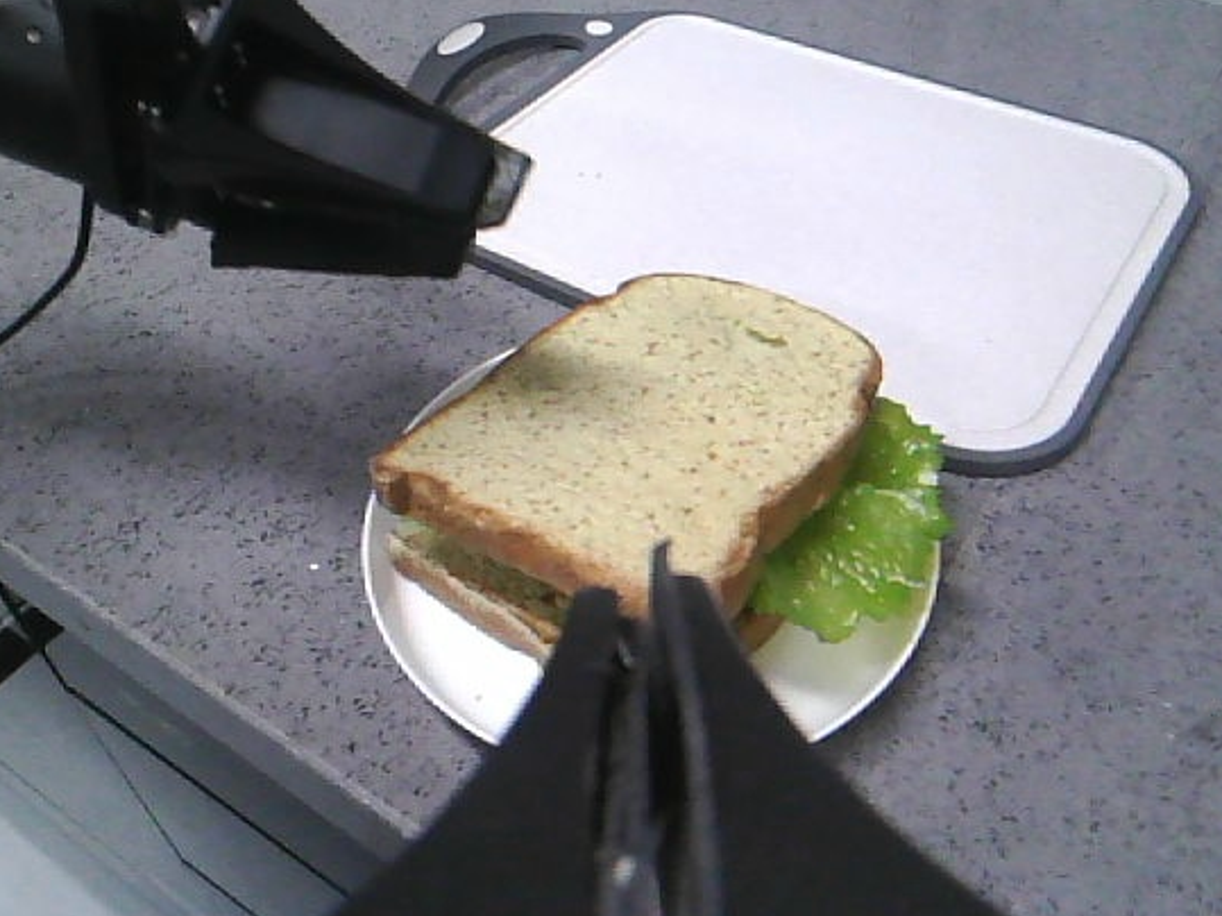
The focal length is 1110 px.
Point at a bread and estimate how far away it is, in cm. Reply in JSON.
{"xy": [688, 411], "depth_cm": 33.5}
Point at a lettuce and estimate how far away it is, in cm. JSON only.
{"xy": [860, 561], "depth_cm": 32.7}
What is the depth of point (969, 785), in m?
0.316
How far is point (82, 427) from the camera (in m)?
0.421
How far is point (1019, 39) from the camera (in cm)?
63.9
